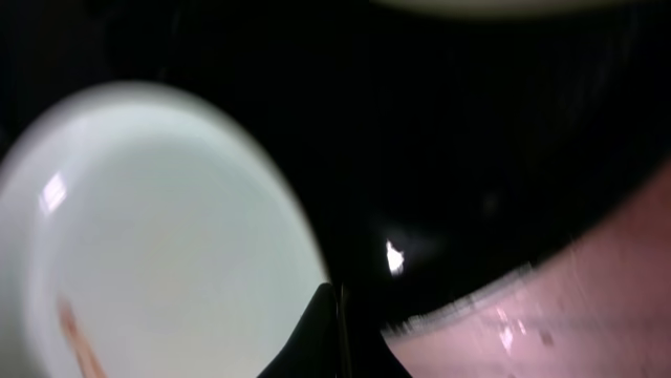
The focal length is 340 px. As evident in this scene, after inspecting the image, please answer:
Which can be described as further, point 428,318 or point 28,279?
point 28,279

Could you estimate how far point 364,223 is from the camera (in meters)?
0.128

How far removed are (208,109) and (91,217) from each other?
83mm

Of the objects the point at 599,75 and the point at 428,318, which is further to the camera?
the point at 428,318

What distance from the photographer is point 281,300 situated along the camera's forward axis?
13.5 centimetres

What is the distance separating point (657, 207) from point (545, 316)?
0.155ft

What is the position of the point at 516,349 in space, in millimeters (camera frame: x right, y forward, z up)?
(66, 121, -58)

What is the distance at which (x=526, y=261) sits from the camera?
11.2cm

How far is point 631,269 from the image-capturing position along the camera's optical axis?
103mm

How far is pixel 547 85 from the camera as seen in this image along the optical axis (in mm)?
101

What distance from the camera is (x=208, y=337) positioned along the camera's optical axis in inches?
5.84

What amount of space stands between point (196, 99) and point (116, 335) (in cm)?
12.2

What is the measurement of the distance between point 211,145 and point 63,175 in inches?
3.31

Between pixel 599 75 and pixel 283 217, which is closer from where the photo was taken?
pixel 599 75

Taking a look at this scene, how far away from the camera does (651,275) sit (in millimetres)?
101

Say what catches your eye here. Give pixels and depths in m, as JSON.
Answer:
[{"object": "tray", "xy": [440, 158], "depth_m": 0.115}]

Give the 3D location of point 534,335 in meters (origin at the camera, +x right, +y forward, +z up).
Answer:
(0.070, 0.118, -0.052)

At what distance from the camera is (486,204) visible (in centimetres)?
11.3
